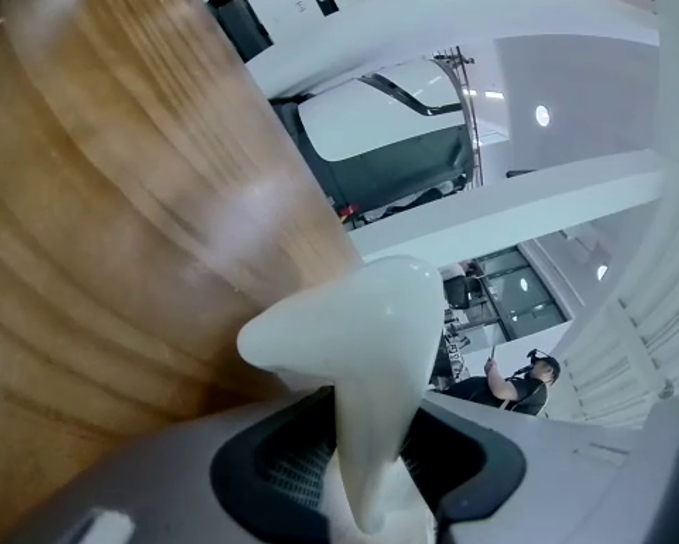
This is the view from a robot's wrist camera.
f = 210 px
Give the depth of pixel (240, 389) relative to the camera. 8.9 cm
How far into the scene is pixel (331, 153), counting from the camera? 99.1 cm
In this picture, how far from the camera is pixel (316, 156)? 100.2 cm
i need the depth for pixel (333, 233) 28.5 cm
